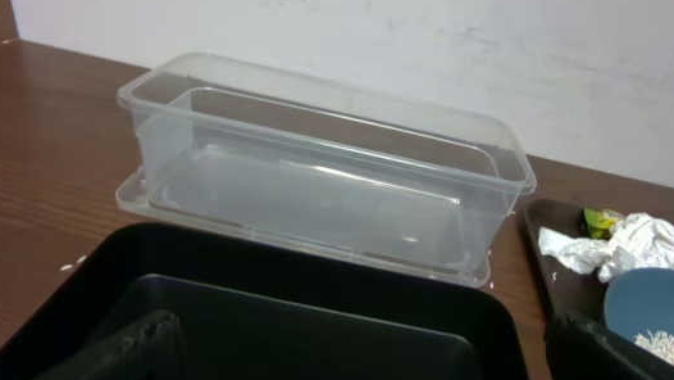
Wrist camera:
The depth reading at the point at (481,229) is 33.0 cm.
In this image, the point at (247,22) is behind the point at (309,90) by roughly 15.5 cm.
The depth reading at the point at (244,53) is 59.0 cm.
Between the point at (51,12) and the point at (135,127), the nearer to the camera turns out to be the point at (135,127).
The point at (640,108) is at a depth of 54.3 cm.
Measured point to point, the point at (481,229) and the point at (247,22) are 42.2 cm apart.
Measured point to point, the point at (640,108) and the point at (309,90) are 46.5 cm apart.
